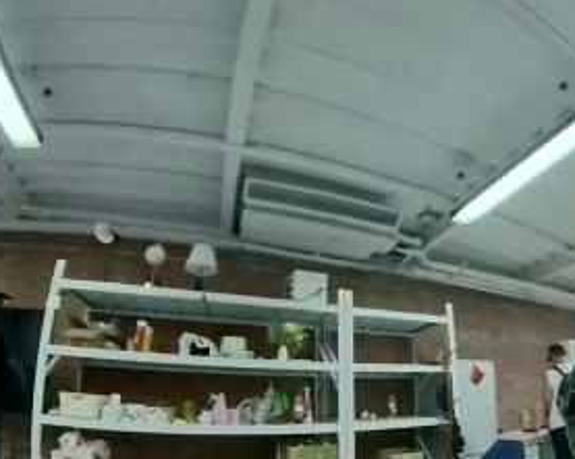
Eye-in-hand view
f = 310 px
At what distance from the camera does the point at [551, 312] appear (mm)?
3538 mm

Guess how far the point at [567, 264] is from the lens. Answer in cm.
296.7 cm

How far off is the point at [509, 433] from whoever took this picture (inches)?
95.2 in

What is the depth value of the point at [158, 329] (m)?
2.432 m

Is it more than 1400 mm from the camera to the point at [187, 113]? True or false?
true

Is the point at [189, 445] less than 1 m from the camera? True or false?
false

